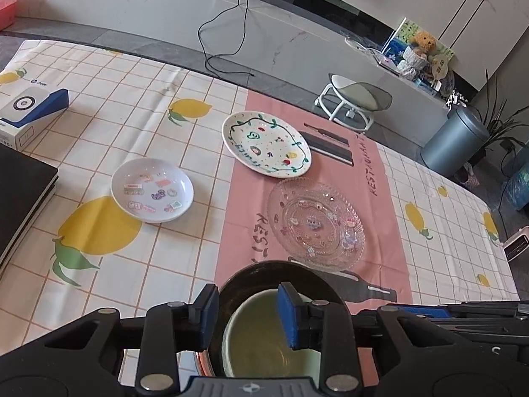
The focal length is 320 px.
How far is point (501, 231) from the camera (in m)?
1.538
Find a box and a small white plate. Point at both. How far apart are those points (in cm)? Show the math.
Box: at (31, 107), depth: about 31.7 cm
Small white plate: at (151, 189), depth: about 34.5 cm
Gap in the image plane: about 20.0 cm
Depth gap = 34.5 - 31.7 = 2.8 cm
Total distance = sqrt(gap in the image plane^2 + depth gap^2) = sqrt(20.0^2 + 2.8^2) = 20.2 cm
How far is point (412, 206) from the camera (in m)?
0.528
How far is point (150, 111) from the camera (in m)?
0.427
